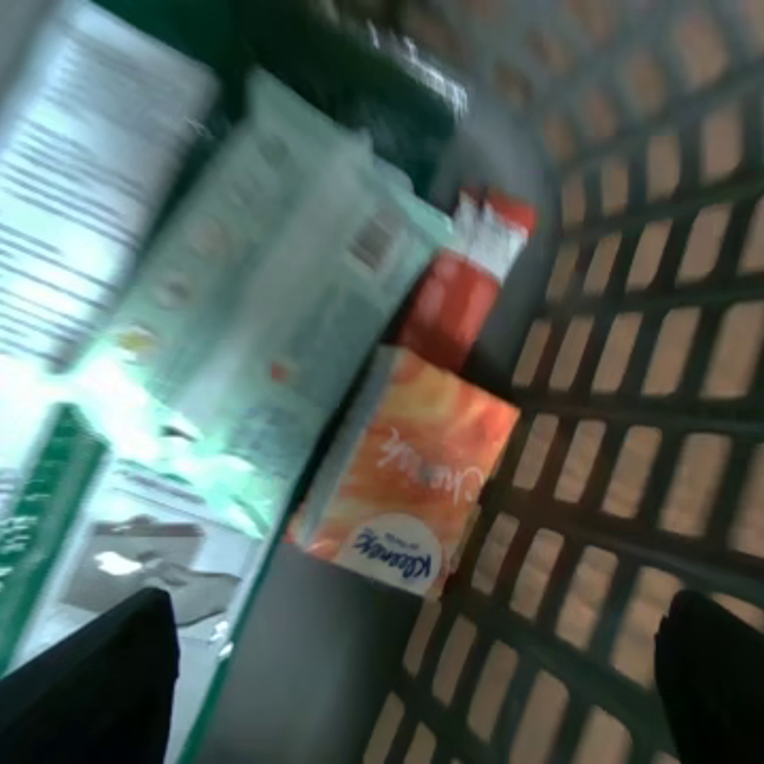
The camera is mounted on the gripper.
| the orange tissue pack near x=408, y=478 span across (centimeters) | 5.3 |
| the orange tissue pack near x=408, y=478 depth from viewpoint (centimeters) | 22.4 |
